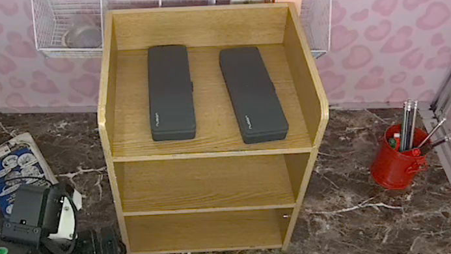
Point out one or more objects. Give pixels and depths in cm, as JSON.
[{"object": "red pen holder cup", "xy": [399, 158], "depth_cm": 102.7}]
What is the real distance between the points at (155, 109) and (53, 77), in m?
0.525
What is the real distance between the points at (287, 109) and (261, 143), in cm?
9.0
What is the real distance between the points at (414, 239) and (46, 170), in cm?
79.1
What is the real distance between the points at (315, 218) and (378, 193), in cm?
16.2
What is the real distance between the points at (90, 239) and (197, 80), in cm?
31.8
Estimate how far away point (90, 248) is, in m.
0.706
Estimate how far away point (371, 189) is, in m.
1.080
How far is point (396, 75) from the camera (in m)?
1.209
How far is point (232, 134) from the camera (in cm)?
75.2
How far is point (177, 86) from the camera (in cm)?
79.3
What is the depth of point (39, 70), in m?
1.190
